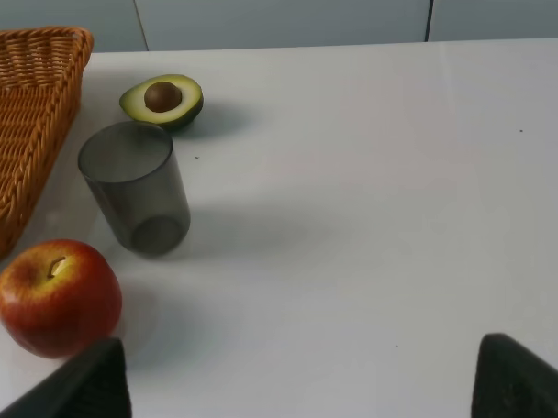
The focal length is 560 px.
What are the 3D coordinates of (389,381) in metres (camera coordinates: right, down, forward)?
(0.076, 0.119, 0.385)

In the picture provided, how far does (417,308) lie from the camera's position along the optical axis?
0.423 m

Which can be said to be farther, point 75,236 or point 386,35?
point 386,35

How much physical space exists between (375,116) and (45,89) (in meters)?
0.364

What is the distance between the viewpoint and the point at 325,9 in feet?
2.546

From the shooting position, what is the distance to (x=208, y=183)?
1.723ft

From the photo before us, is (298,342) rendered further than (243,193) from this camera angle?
No

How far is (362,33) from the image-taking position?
2.622ft

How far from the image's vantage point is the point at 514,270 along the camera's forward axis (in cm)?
44.2

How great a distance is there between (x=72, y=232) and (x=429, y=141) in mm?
344

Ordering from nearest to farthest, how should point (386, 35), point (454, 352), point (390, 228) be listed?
1. point (454, 352)
2. point (390, 228)
3. point (386, 35)

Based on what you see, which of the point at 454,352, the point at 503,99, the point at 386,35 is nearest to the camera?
the point at 454,352

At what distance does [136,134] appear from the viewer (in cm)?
43.2

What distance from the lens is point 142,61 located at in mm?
675

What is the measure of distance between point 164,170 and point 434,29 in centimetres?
52.6

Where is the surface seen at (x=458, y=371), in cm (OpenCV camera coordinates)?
(12.4, 11.2, 38.8)

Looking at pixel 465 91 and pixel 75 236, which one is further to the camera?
pixel 465 91

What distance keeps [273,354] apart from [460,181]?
0.239 m

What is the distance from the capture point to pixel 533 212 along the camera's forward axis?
1.585 ft

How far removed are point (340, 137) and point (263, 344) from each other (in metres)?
0.240

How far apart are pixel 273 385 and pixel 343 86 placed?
0.356m

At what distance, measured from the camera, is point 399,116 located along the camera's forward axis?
58.0 centimetres

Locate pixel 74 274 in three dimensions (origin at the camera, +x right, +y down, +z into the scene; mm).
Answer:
(-135, 43, 372)
